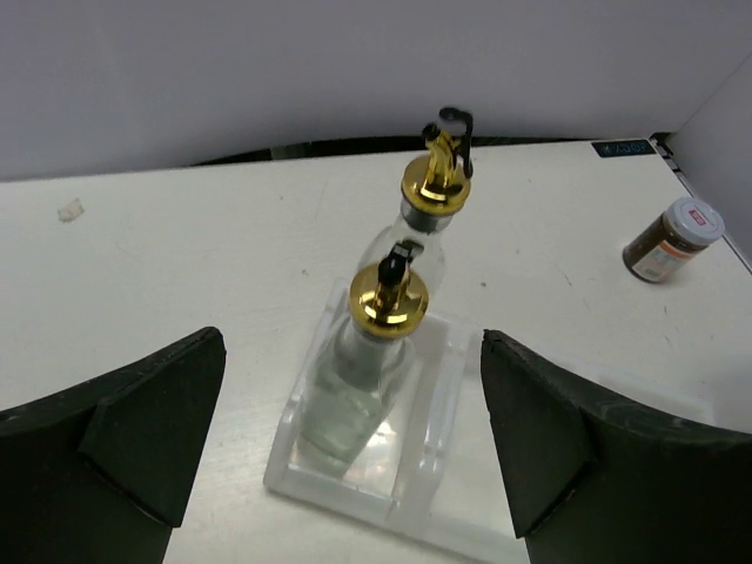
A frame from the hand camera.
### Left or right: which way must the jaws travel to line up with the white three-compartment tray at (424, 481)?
Right

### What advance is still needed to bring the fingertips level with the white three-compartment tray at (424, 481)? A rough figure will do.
About 1 in

